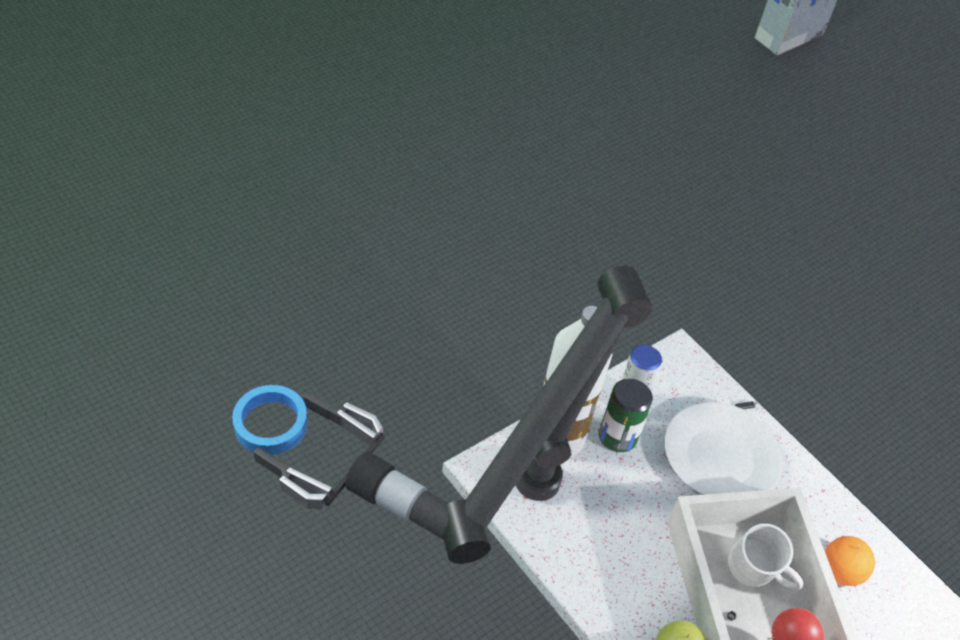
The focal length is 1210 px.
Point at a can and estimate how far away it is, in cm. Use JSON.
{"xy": [625, 415], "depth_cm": 190.6}
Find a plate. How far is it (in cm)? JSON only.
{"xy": [722, 450], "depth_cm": 200.8}
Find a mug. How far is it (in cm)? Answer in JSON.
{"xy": [763, 557], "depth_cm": 186.4}
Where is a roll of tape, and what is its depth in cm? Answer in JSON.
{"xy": [264, 397], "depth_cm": 166.7}
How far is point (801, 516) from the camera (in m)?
1.860
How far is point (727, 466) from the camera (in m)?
1.988
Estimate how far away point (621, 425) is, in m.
1.927
